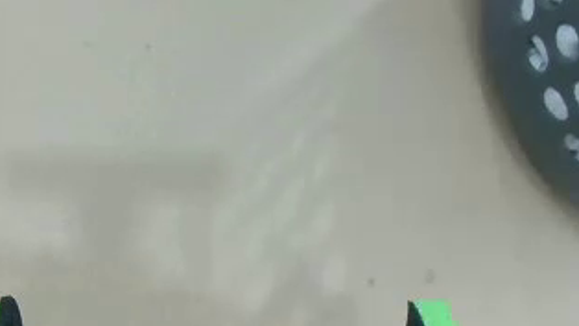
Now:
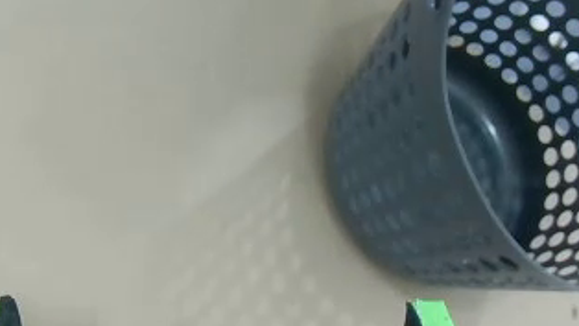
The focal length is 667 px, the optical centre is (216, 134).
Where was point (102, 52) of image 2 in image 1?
out of view
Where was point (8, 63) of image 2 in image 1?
out of view
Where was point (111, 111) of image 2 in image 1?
out of view
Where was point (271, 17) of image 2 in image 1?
out of view
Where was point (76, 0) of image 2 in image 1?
out of view
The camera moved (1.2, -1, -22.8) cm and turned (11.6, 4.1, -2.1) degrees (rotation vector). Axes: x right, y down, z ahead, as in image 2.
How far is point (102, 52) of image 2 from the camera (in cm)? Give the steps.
Match in image 1: out of view, so can't triangulate
Estimated depth ≈ 49.4 cm
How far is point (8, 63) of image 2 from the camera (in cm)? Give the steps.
Match in image 1: out of view, so can't triangulate
Estimated depth ≈ 47.0 cm
